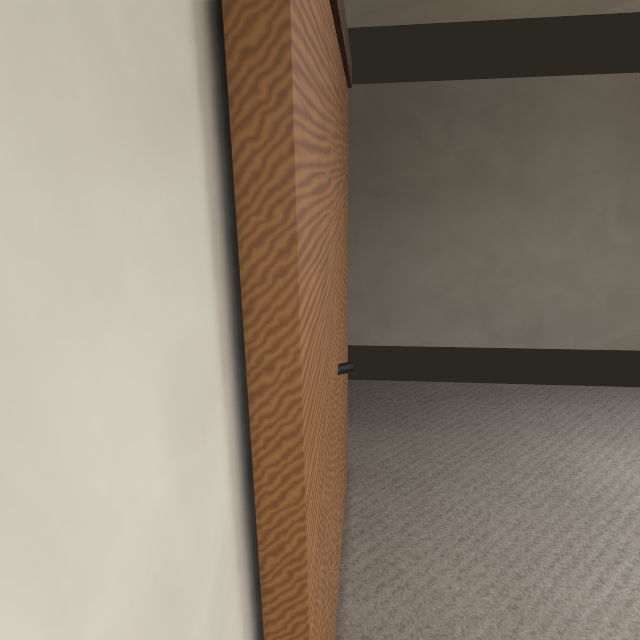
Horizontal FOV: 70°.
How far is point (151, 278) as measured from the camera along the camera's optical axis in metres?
0.49

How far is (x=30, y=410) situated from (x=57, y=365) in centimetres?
3.9

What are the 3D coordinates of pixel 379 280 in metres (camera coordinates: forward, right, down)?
(4.940, 0.649, -0.431)

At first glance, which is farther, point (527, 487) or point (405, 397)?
point (405, 397)

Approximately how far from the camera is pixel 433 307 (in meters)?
4.96

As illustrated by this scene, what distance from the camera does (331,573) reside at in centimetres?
157.1

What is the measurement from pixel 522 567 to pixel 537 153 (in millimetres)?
3814

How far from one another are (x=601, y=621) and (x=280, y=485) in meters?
1.82

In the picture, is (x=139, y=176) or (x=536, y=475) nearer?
(x=139, y=176)

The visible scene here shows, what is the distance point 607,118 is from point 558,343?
225.9 centimetres

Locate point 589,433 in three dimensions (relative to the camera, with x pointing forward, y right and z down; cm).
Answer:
(324.7, 193.2, 81.3)

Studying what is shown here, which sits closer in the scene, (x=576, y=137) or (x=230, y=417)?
(x=230, y=417)

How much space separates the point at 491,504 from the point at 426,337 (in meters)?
2.67

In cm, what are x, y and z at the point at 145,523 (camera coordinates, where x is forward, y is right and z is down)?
(48.3, -18.6, 21.7)

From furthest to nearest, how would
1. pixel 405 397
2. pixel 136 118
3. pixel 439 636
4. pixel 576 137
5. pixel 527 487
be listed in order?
1. pixel 576 137
2. pixel 405 397
3. pixel 527 487
4. pixel 439 636
5. pixel 136 118

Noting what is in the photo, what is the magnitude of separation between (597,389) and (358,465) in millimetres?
2424

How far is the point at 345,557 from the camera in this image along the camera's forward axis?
218.8 cm

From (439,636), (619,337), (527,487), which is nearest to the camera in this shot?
(439,636)

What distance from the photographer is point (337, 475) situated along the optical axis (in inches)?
72.37

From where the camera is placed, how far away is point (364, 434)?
3.29 metres

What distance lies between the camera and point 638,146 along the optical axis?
4328 millimetres

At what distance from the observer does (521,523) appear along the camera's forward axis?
7.840 ft

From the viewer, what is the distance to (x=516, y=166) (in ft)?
14.72
